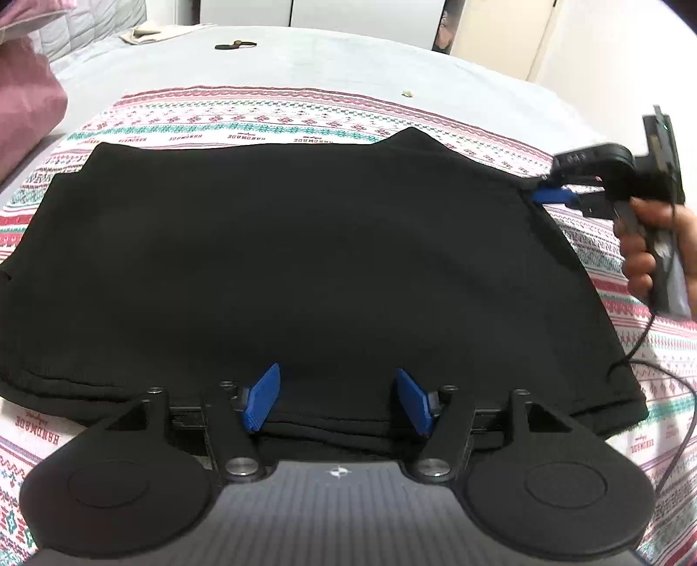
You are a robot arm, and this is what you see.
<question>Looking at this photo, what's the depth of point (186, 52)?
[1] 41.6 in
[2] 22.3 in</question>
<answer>[2]</answer>
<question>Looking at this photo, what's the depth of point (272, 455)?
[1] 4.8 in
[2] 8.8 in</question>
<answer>[1]</answer>
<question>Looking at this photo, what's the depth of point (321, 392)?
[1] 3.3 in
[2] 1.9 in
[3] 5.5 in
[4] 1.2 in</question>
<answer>[3]</answer>
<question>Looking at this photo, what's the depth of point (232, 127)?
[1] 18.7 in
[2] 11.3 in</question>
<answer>[2]</answer>
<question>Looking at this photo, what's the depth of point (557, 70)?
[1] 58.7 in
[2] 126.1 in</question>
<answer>[1]</answer>
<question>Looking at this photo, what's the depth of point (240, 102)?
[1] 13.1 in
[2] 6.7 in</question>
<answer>[1]</answer>
